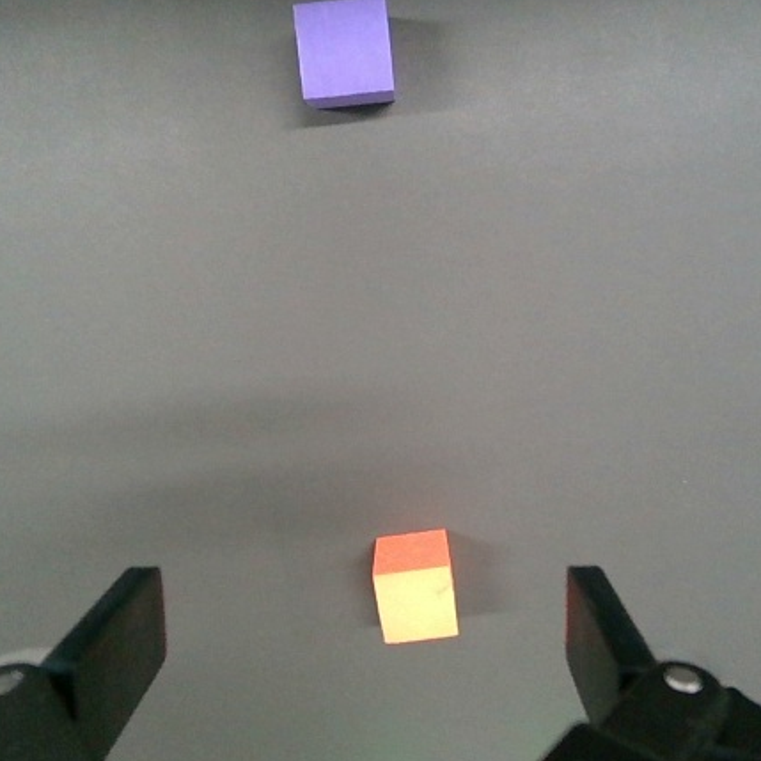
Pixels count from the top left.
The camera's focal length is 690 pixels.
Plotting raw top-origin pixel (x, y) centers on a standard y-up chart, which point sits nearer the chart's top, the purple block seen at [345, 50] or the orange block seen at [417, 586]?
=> The orange block.
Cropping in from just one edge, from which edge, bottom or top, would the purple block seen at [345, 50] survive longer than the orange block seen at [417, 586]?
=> Bottom.
